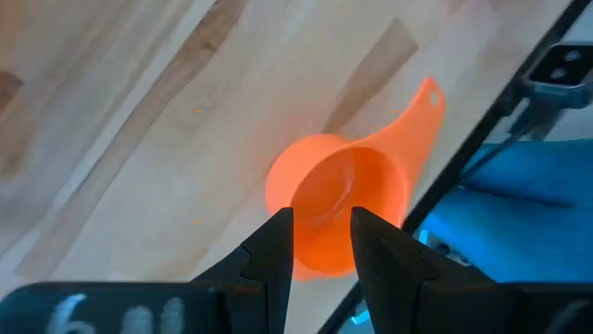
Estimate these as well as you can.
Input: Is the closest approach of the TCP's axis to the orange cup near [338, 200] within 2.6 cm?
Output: No
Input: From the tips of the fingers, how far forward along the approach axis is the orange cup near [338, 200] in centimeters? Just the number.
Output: 10.4
